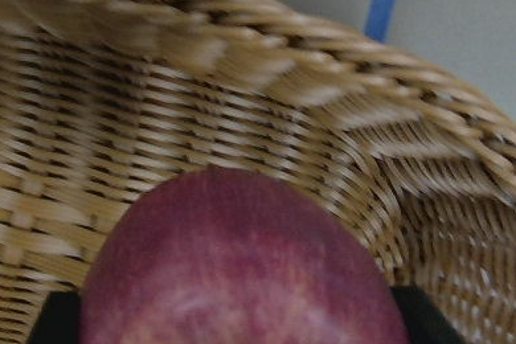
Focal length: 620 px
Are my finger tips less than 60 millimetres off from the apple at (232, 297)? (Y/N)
Y
